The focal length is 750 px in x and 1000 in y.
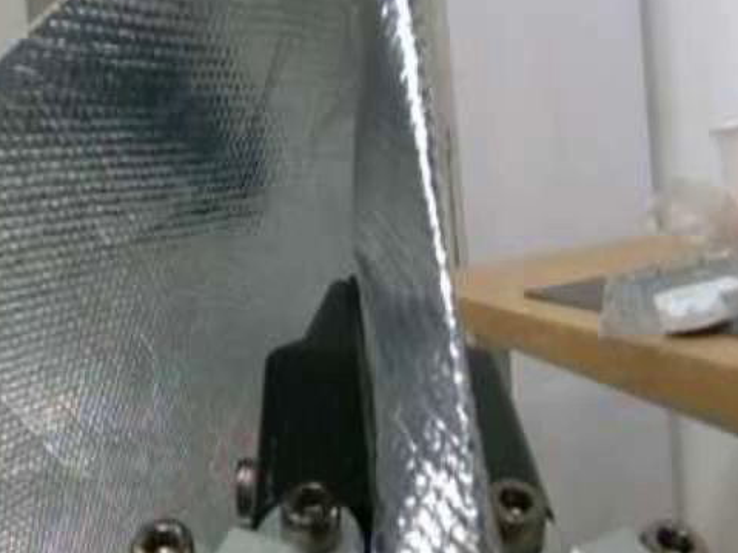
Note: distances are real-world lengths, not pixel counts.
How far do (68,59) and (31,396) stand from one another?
5.6 centimetres

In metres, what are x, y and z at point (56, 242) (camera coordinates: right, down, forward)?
(-0.068, -0.006, 0.159)

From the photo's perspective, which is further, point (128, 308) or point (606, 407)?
point (606, 407)

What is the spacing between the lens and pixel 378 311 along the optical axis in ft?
0.406

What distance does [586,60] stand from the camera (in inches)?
55.41

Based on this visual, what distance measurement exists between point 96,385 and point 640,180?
1.394 m

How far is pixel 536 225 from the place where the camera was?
1425 mm

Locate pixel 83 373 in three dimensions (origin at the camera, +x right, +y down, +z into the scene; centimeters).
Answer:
(-6.5, 1.7, 16.5)

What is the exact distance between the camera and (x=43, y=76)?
0.150m

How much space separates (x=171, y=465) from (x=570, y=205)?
1331mm

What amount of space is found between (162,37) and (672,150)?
55.97 inches

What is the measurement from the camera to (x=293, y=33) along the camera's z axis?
160 millimetres

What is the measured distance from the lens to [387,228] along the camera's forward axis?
0.425 feet

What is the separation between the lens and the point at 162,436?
172 mm

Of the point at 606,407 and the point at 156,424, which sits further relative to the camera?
the point at 606,407

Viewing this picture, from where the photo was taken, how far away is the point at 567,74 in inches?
55.34

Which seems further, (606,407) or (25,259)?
(606,407)

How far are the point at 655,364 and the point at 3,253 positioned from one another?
1.101 feet

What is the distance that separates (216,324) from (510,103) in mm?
1283

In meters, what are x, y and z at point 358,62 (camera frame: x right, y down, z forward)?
(-0.002, -0.034, 0.158)

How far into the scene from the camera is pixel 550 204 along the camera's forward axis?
4.672ft
